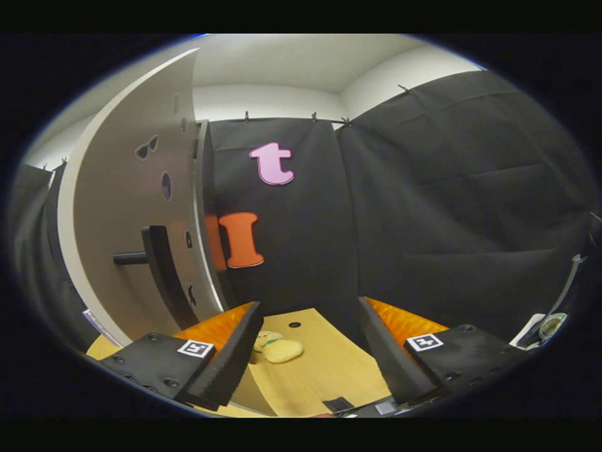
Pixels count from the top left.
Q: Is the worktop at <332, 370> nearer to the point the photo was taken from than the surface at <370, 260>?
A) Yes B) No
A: A
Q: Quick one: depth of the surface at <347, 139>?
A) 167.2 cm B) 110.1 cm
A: B
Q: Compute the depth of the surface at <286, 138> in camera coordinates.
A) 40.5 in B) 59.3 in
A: A
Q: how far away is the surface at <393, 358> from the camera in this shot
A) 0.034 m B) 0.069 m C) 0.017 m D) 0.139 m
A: B
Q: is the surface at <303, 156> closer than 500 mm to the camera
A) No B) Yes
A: A
